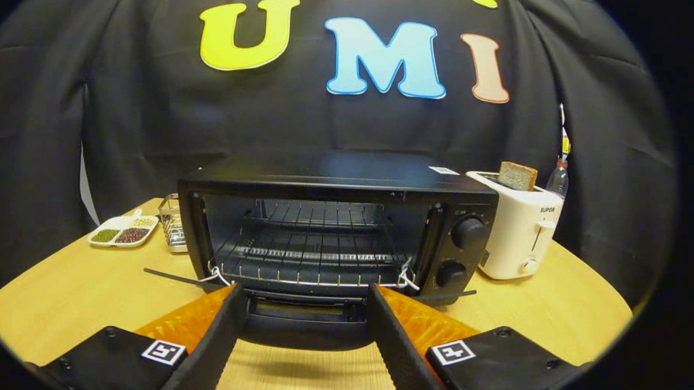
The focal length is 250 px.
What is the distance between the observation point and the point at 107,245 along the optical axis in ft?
0.947

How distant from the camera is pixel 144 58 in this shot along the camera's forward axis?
0.453m

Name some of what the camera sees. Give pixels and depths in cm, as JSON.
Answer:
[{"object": "toaster oven", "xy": [336, 233], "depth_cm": 41.8}]

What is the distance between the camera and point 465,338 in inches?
2.85

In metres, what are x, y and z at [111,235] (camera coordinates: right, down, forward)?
(-0.456, 0.100, 0.314)

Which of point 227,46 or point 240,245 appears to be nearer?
point 240,245

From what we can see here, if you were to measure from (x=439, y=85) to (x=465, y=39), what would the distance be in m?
0.251

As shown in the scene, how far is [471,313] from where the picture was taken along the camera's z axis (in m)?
0.267

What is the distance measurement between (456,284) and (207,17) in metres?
0.922

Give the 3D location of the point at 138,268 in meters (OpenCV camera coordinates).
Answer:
(-0.321, 0.140, 0.269)

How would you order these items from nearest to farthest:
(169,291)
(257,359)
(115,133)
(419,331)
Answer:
(419,331) < (257,359) < (169,291) < (115,133)

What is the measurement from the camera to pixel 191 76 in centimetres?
51.4

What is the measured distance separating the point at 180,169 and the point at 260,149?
0.255 metres

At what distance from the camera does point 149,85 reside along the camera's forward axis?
0.490m

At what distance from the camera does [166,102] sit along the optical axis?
520 mm

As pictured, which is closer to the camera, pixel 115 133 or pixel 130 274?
pixel 130 274

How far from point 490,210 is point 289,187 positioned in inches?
7.81

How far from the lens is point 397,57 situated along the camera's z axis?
577mm
